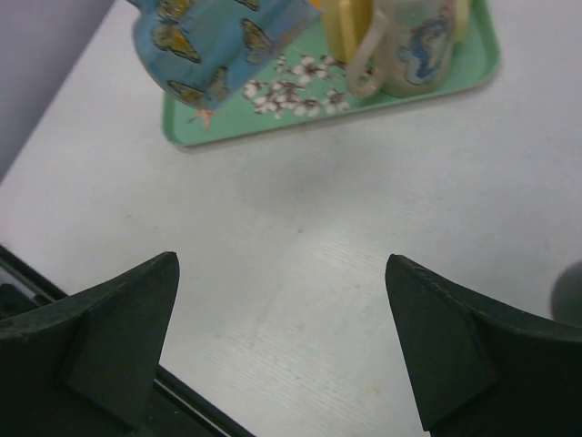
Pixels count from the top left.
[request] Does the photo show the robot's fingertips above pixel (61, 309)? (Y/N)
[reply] Y
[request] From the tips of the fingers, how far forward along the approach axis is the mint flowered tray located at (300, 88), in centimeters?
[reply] around 36.3 centimeters
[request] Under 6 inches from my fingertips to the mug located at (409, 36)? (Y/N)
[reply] N
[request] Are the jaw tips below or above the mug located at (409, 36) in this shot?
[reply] below
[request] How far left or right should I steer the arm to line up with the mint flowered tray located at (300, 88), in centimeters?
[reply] right 1.8 centimeters
